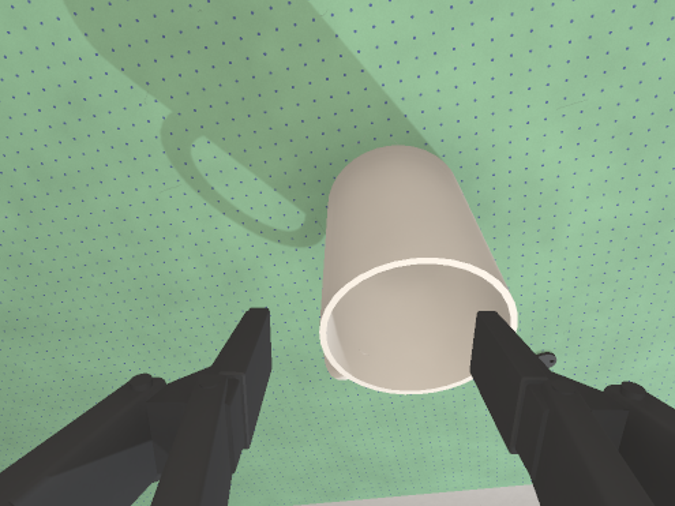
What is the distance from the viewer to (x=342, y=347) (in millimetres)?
210

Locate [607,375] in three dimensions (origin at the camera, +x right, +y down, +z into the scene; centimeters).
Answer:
(24.1, 11.0, 37.4)

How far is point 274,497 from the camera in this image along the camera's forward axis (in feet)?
1.716

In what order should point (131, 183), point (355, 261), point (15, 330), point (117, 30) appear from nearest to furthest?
point (355, 261) < point (117, 30) < point (131, 183) < point (15, 330)

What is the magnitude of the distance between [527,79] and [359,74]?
9.1 cm

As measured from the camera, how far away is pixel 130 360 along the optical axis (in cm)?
37.1

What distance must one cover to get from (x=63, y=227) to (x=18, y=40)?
0.118 meters

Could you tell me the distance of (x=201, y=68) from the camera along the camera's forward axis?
0.740ft

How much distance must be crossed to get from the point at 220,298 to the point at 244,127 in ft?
0.459

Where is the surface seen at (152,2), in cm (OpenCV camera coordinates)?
(-9.2, -12.5, 20.7)

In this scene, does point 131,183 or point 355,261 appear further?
point 131,183

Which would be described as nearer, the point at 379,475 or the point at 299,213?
the point at 299,213

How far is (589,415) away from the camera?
82mm

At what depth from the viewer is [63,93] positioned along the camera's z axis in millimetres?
234

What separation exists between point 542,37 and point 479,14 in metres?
0.036

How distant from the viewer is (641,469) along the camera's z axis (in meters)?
0.087

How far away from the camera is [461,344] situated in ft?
0.712
